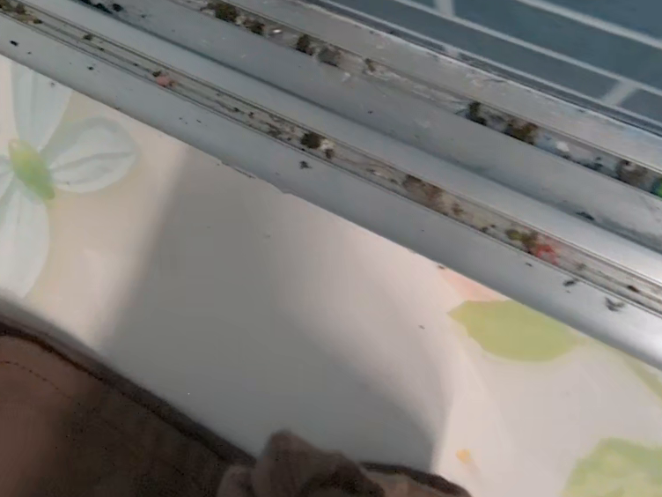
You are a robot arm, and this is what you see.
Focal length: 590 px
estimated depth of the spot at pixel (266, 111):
0.246 meters.
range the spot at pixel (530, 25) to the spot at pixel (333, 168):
0.089 meters.
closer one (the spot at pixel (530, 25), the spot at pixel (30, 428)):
The spot at pixel (530, 25).
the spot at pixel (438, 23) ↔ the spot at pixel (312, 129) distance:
0.062 meters.
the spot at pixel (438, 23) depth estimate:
0.219 meters.
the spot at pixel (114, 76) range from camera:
0.258 meters.
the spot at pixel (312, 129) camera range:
0.243 meters.
